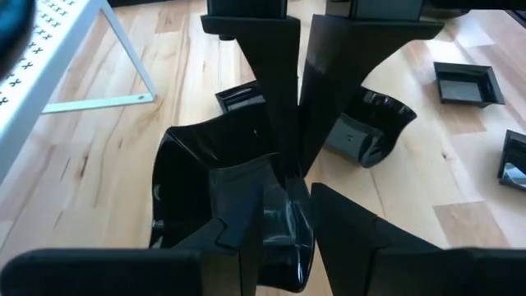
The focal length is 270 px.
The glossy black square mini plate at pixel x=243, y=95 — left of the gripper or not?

yes

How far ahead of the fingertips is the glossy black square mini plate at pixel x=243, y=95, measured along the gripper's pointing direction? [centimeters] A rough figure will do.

The glossy black square mini plate at pixel x=243, y=95 lies ahead of the gripper tips, along the gripper axis, by 22 cm.

